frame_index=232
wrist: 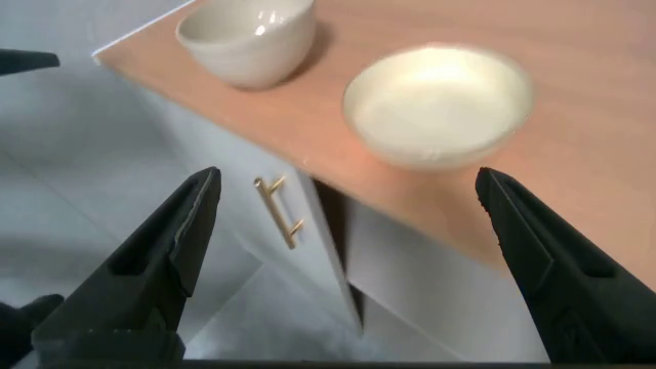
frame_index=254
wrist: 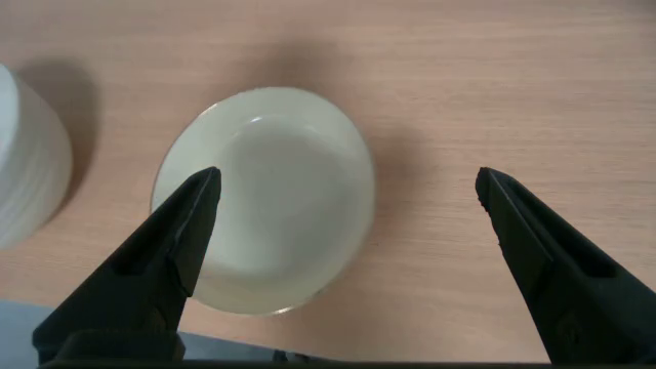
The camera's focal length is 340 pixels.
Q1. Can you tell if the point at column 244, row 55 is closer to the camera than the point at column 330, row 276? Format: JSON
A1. {"value": false}

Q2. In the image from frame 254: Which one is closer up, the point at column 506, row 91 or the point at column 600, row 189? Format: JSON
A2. {"value": "point at column 600, row 189"}

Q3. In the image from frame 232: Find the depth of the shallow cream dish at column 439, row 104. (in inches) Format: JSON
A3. {"value_in": 12.0}

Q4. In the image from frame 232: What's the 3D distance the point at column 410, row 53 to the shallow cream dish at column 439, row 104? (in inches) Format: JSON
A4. {"value_in": 2.1}

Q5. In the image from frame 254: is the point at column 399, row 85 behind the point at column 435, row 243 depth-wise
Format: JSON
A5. {"value": true}

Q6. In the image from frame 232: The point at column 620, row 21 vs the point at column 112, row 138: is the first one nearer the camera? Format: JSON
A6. {"value": true}

